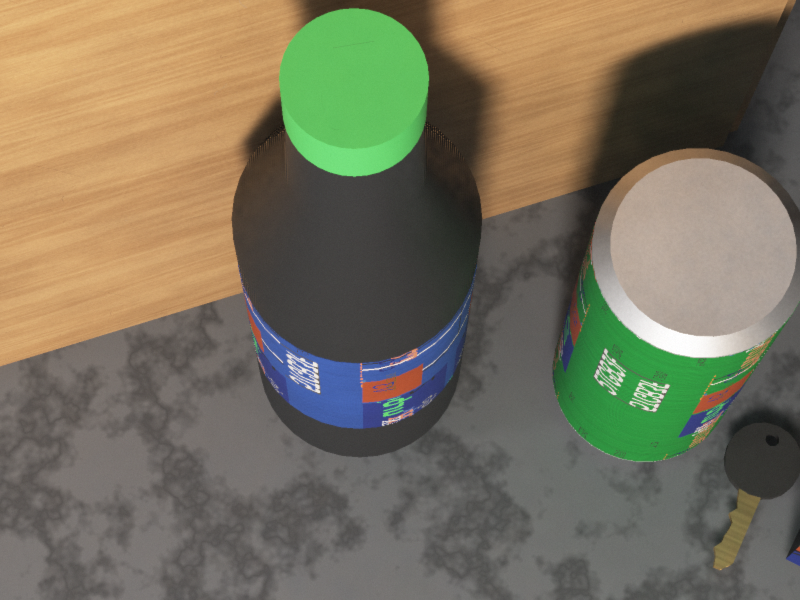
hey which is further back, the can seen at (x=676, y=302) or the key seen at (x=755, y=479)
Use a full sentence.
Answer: Of the two, the can seen at (x=676, y=302) and the key seen at (x=755, y=479), the farther is the key.
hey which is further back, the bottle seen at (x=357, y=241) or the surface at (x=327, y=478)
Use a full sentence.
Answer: Of the two, the bottle seen at (x=357, y=241) and the surface at (x=327, y=478), the farther is the surface at (x=327, y=478).
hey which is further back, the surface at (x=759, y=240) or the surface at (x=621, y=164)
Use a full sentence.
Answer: Of the two, the surface at (x=759, y=240) and the surface at (x=621, y=164), the farther is the surface at (x=621, y=164).
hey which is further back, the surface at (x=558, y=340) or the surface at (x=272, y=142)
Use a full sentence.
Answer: Of the two, the surface at (x=558, y=340) and the surface at (x=272, y=142), the farther is the surface at (x=558, y=340).
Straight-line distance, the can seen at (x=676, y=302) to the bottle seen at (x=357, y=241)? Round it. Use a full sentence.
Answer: The Euclidean distance from the can seen at (x=676, y=302) to the bottle seen at (x=357, y=241) measures 0.09 m.
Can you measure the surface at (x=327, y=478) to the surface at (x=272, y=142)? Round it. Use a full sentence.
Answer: Measured point to point, the surface at (x=327, y=478) and the surface at (x=272, y=142) are 0.16 m apart.
